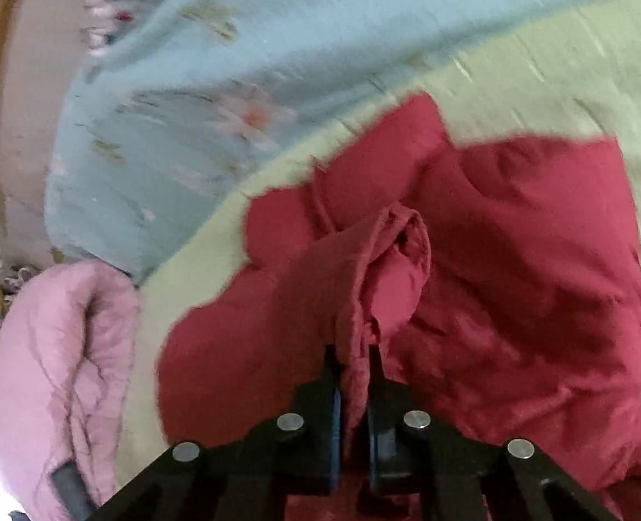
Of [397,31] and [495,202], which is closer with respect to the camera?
[495,202]

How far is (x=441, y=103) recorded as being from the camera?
27.8 centimetres

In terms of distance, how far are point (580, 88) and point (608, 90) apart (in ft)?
0.080

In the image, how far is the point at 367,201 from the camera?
0.259 metres

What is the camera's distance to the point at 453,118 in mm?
269

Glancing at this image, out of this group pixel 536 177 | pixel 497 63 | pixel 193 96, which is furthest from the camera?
pixel 193 96

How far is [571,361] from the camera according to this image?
113mm

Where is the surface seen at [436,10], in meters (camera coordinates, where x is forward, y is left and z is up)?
(0.234, -0.099, 0.228)

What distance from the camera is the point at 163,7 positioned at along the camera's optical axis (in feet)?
0.862

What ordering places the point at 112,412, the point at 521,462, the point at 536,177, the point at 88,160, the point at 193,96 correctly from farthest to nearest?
1. the point at 112,412
2. the point at 88,160
3. the point at 193,96
4. the point at 536,177
5. the point at 521,462

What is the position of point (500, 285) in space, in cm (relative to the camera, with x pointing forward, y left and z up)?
(14.2, -8.3, -1.2)

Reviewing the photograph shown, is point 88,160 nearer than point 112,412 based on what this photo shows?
Yes

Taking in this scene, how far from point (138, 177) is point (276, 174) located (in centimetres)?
21.7

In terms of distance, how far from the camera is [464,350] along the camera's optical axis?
15.9 centimetres

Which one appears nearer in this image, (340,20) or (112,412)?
(340,20)

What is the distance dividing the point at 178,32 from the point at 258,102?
12.5 centimetres

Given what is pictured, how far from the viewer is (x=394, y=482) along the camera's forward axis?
63 millimetres

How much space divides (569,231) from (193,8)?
0.371 meters

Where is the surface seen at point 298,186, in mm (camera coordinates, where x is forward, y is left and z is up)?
(356, 24, 79)

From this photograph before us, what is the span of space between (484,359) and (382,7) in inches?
11.56

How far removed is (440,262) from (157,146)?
0.384 meters

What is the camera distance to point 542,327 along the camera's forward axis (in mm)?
130

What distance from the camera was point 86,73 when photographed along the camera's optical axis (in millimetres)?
317
